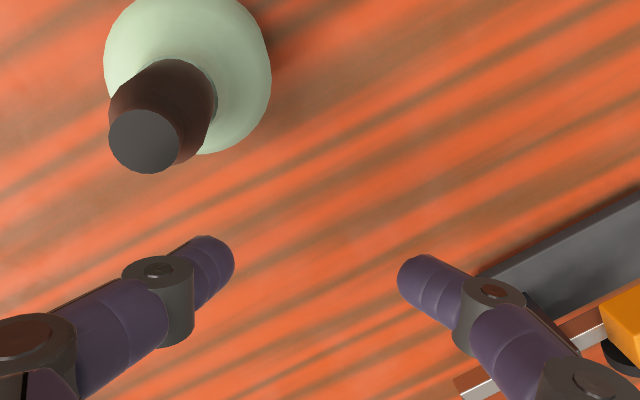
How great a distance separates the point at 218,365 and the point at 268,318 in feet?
0.210

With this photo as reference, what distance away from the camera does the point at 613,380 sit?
84 millimetres

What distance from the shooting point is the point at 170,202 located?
29.9cm

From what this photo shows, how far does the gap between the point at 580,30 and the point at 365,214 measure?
0.627 ft

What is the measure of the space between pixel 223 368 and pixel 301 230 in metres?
0.148

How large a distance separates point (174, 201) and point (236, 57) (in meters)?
0.160

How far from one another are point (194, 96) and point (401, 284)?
0.080 metres

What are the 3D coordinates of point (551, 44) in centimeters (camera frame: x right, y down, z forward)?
(15.6, -10.5, 29.0)

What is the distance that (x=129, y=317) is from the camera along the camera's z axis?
94mm

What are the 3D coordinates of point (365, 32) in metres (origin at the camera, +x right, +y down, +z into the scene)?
(0.028, -0.105, 0.270)

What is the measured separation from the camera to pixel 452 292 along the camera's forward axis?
11.7cm

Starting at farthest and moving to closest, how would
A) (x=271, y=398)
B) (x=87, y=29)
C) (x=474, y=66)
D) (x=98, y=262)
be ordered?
(x=271, y=398)
(x=98, y=262)
(x=474, y=66)
(x=87, y=29)

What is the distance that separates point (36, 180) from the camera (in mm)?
279

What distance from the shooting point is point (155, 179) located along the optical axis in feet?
0.954

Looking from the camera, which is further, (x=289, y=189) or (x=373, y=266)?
(x=373, y=266)

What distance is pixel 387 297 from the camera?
0.364 meters

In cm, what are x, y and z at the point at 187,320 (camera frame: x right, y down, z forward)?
(-3.4, 3.1, 11.0)

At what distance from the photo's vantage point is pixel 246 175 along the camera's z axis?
29.9 cm

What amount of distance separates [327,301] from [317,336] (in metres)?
0.038

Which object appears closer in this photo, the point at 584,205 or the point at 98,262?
the point at 98,262

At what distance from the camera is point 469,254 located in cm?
35.7

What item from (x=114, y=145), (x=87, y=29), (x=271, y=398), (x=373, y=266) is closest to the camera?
(x=114, y=145)

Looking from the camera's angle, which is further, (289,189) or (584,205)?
(584,205)
